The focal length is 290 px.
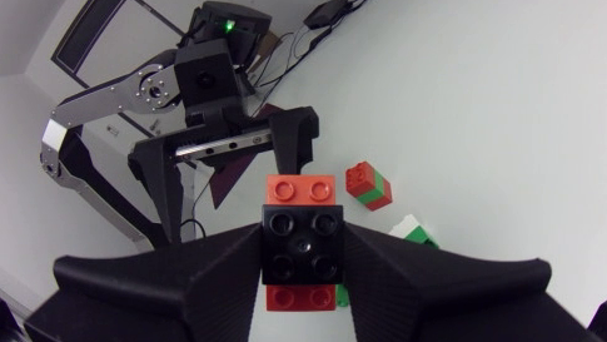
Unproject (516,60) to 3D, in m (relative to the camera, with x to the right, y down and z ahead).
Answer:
(0.289, -0.145, 0.285)

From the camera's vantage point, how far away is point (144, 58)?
2282mm

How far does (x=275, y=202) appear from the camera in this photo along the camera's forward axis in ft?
0.399

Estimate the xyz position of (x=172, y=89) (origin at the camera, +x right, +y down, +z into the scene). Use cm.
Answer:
(-13.2, -8.0, 25.5)

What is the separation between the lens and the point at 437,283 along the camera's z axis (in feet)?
0.144

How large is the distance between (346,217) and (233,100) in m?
0.245

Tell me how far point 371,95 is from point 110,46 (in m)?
2.773

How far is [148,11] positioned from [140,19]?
0.102 metres

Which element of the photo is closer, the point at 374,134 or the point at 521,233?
the point at 521,233

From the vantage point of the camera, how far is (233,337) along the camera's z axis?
0.229 feet

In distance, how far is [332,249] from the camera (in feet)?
0.351

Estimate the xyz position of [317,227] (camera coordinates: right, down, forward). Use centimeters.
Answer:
(0.5, 2.1, 10.7)

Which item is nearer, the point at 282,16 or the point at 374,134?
the point at 374,134

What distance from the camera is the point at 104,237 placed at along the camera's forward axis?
1480 mm

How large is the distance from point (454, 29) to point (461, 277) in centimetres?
52.9

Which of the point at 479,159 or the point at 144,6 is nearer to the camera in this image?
the point at 479,159

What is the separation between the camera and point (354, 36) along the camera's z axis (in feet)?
2.444

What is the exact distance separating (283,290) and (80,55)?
3199mm

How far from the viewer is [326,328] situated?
0.308 meters

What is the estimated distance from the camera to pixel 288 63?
1105mm

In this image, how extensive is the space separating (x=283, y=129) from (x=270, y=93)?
877 mm

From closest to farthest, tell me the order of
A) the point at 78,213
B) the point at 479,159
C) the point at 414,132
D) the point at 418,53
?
the point at 479,159 < the point at 414,132 < the point at 418,53 < the point at 78,213

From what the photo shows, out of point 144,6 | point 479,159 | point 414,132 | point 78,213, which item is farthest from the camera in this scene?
point 144,6
